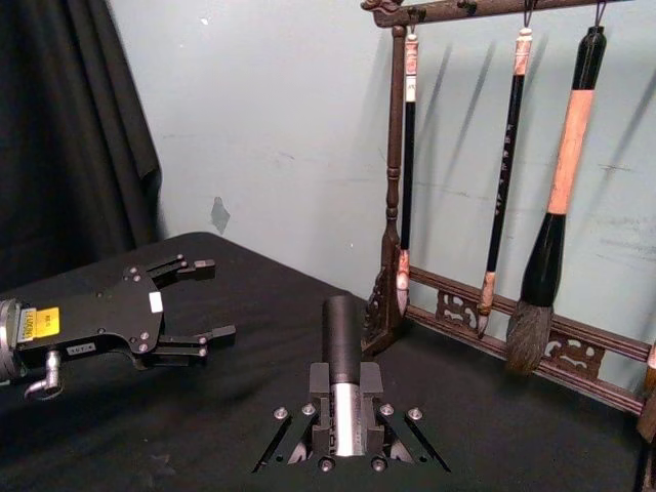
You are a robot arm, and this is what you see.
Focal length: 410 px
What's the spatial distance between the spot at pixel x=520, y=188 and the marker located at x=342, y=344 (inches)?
Around 11.2 in.

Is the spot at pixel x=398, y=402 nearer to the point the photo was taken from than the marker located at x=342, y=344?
no

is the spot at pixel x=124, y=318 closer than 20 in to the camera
yes

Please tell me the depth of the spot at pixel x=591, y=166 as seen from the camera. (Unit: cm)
Maybe 32.0 cm.

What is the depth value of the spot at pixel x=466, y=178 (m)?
It's about 0.402 m away.

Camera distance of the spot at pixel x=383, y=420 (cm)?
Close to 13.8 cm.

